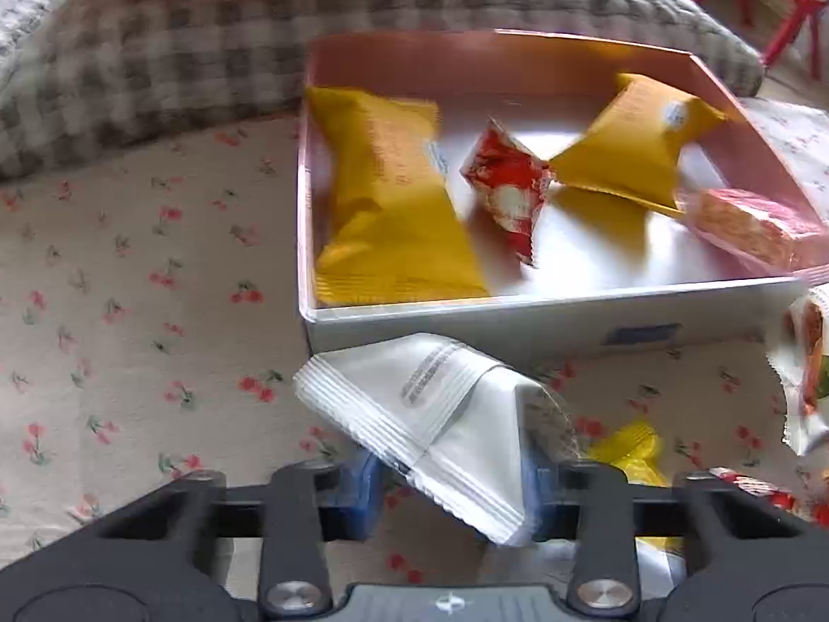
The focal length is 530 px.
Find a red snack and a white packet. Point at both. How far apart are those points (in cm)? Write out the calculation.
Red snack: pixel (505, 174), depth ≈ 21.8 cm
White packet: pixel (454, 420), depth ≈ 13.3 cm
Gap in the image plane ≈ 9.0 cm
Depth gap = 21.8 − 13.3 = 8.5 cm
Straight-line distance = √(gap in the image plane² + depth gap²) = √(9.0² + 8.5²) = 12.4 cm
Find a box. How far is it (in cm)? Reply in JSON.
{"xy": [635, 254], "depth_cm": 24.9}
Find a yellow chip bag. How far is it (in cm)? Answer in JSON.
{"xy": [627, 155], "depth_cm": 23.8}
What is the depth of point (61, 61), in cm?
22.3
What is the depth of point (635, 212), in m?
0.266
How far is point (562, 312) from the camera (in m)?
0.176
